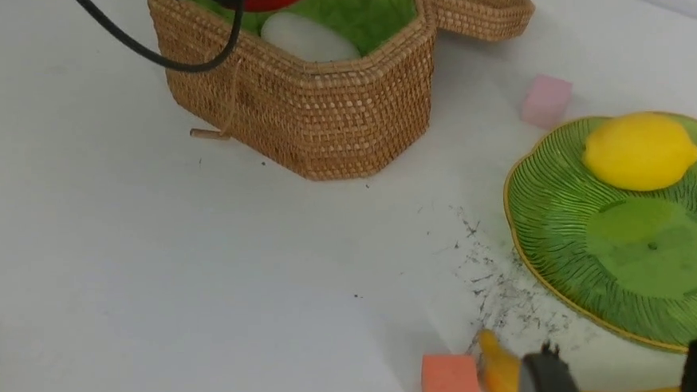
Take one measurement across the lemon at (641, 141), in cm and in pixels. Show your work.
True size ≈ 6.6 cm
Edges: (641, 112), (641, 191)
Size in pixels = 191 - 112 = 79 px
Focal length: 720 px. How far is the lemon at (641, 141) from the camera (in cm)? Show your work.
Depth = focal length * true size / size in pixels = 720 * 6.6 / 79 = 60.2 cm
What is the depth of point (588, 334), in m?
0.55
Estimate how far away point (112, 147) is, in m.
0.72
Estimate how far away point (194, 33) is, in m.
0.64
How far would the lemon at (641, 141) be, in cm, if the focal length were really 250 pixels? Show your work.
Depth = focal length * true size / size in pixels = 250 * 6.6 / 79 = 20.9 cm
